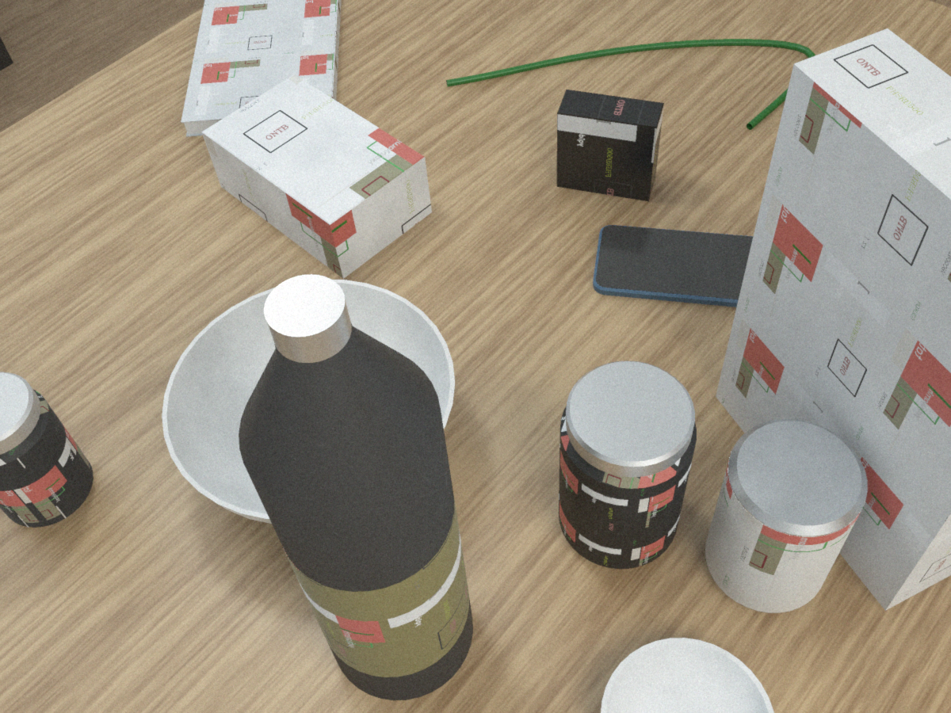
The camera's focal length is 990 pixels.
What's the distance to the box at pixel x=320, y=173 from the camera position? From where the picture was taken, the box at pixel x=320, y=173 is about 779 mm away.
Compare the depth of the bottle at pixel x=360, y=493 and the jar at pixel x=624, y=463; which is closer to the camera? Of the bottle at pixel x=360, y=493 and the jar at pixel x=624, y=463, nearest the camera position is the bottle.
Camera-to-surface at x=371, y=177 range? The camera's distance to the surface at x=371, y=177 comes out to 773 mm.
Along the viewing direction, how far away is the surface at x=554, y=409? The distance from the camera to the surface at x=554, y=409 is 707 mm.
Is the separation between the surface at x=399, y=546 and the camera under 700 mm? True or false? True
